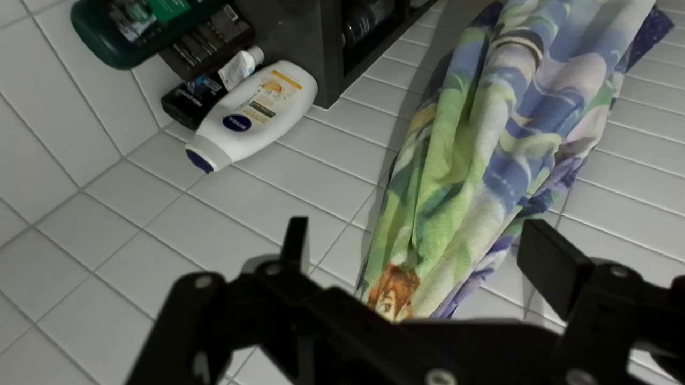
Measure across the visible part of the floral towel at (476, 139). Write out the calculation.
Physical span: about 20.7 cm
Opposite edges: (415, 112), (571, 182)
Span in the image = sqrt((571 - 415)^2 + (182 - 112)^2) = 171 px
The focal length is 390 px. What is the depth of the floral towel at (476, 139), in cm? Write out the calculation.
Distance = focal length * physical span / span in the image = 390 * 20.7 / 171 = 47.2 cm
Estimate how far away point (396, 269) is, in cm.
34.1
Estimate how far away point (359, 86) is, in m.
0.715
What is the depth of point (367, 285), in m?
0.372
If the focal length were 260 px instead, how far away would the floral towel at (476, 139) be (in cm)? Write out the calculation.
Distance = focal length * physical span / span in the image = 260 * 20.7 / 171 = 31.5 cm
